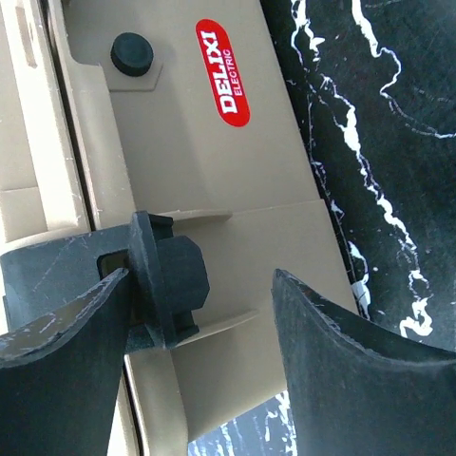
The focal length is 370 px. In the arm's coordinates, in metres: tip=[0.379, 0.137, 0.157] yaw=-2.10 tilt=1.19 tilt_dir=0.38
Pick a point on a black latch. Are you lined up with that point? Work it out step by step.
Black latch: pixel (170, 275)
Going straight down, the gripper lands at: (202, 280)
Offset right in the picture ≈ 0.001 m
Offset up in the picture ≈ 0.005 m
Picture right, in the arm's axes = (cos(yaw), sin(yaw)) = (cos(-2.10), sin(-2.10)) = (-0.505, -0.863)
Picture up, in the arm's axes = (-sin(yaw), cos(yaw)) = (0.863, -0.505)
Move = offset right × picture right + offset up × picture up = 0.001 × (-0.505, -0.863) + 0.005 × (0.863, -0.505) = (0.004, -0.003) m
New position = tip + move = (0.379, 0.137) + (0.004, -0.003) = (0.383, 0.134) m
Length of the move = √(0.004² + (-0.003)²) = 0.005 m
Lined up (within 0.02 m)? 0.005 < 0.02, so yes
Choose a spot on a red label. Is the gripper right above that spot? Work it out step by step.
Red label: pixel (222, 71)
Going straight down, the gripper lands at: (202, 280)
Offset right in the picture ≈ -0.105 m (as if seen from straight overhead; perspective puts the point's pixel right of the landing spot)
Offset up in the picture ≈ 0.096 m
Picture right, in the arm's axes = (cos(yaw), sin(yaw)) = (cos(-2.10), sin(-2.10)) = (-0.505, -0.863)
Picture up, in the arm's axes = (-sin(yaw), cos(yaw)) = (0.863, -0.505)
Move = offset right × picture right + offset up × picture up = -0.105 × (-0.505, -0.863) + 0.096 × (0.863, -0.505) = (0.136, 0.042) m
New position = tip + move = (0.379, 0.137) + (0.136, 0.042) = (0.515, 0.179) m
Length of the move = √(0.136² + 0.042²) = 0.142 m
Lined up (within 0.02 m)? 0.142 ≥ 0.02, so no
